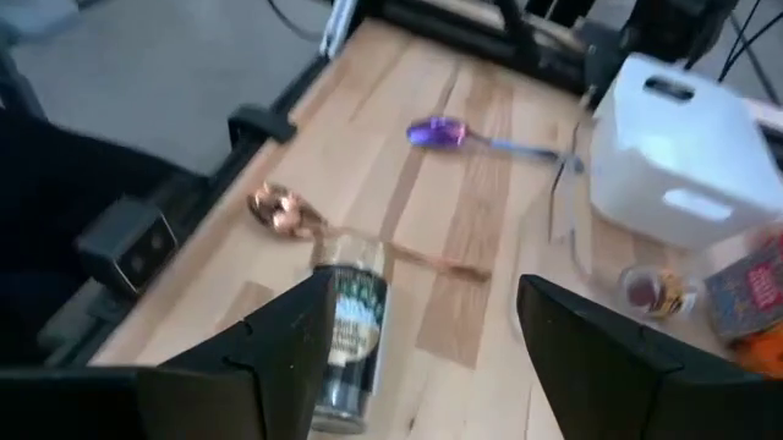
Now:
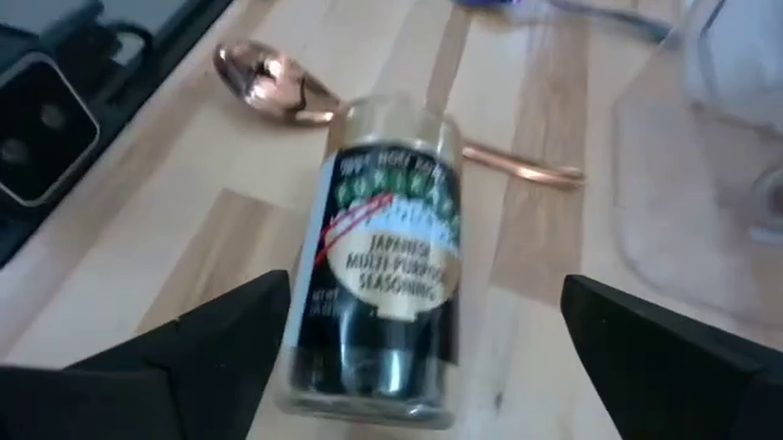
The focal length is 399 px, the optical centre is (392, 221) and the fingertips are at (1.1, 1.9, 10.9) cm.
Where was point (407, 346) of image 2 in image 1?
[343, 380]
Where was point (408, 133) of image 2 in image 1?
[354, 258]
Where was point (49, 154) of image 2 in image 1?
[151, 262]
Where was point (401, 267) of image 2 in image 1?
[340, 336]
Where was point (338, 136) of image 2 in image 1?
[318, 252]
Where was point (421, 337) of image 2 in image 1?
[350, 375]
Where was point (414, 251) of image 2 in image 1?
[348, 327]
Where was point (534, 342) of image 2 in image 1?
[440, 386]
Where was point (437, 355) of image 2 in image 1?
[358, 386]
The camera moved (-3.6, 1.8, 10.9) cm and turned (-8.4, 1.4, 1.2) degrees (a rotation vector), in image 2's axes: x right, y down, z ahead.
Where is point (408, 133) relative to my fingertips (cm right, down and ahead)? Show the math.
Same point in image 1: (354, 258)
Lens distortion: small
Without the rotation = (354, 258) rotated by (8.4, -1.4, -1.2) degrees = (344, 200)
Shift in y = 200 - 133 = 67 px
Pixels from centre = 200 - 221 = -21 px
Depth = (focal length × move down - pixels from centre × move ahead) / shift = (399 × 1.8 - (-21) × 10.9) / 67 = (718.2 - (-228.9)) / 67 = 947.1 / 67 = 14.1 cm
Right of the camera = (x - centre x) × depth / focal length = (408 - 392) × 14.1 / 399 = 0.6 cm
Down from the camera = (y - centre y) × depth / focal length = (133 - 221) × 14.1 / 399 = -3.1 cm
Offset = (right, down, depth) - fingertips = (0.6, -3.1, 14.1) - (1.1, 1.9, 10.9) = (-0.5, -5.0, 3.2) cm
Between the fingers? no
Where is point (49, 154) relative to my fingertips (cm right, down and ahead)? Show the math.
Same point in image 1: (151, 262)
Lens distortion: small
Without the rotation = (151, 262) rotated by (8.4, -1.4, -1.2) degrees = (139, 209)
Shift in x = 139 - 49 = 90 px
Pixels from centre = 139 - 392 = -253 px
Depth = (focal length × move right - pixels from centre × move ahead) / shift = (399 × (-3.6) - (-253) × 10.9) / 90 = (-1436.4 - (-2757.7)) / 90 = 1321.3 / 90 = 14.7 cm
Right of the camera ≈ -12.8 cm
Down from the camera ≈ -2.5 cm
Offset = (right, down, depth) - fingertips = (-12.8, -2.5, 14.7) - (1.1, 1.9, 10.9) = (-13.9, -4.4, 3.8) cm
Between the fingers? no
